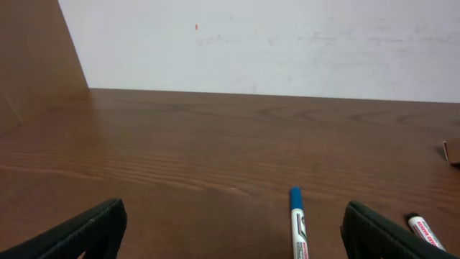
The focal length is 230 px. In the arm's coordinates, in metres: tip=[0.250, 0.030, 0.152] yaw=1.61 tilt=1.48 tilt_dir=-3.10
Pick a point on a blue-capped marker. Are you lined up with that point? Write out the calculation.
Blue-capped marker: pixel (299, 233)
Going straight down, the gripper lands: below the image
Gap right in the image ~ 0.070 m
Gap up in the image ~ 0.091 m
Image right, in the arm's axes = (cos(yaw), sin(yaw)) = (cos(1.61), sin(1.61)) = (-0.039, 0.999)
Image up, in the arm's axes = (-sin(yaw), cos(yaw)) = (-0.999, -0.039)
Move = gap right * image right + gap up * image up = 0.070 * (-0.039, 0.999) + 0.091 * (-0.999, -0.039) = (-0.094, 0.066) m
Goal = tip + move = (0.250, 0.030) + (-0.094, 0.066) = (0.156, 0.096) m
Length of the move = sqrt((-0.094)**2 + 0.066**2) = 0.115 m
Lined up (within 0.02 m)? 0.115 >= 0.02, so no
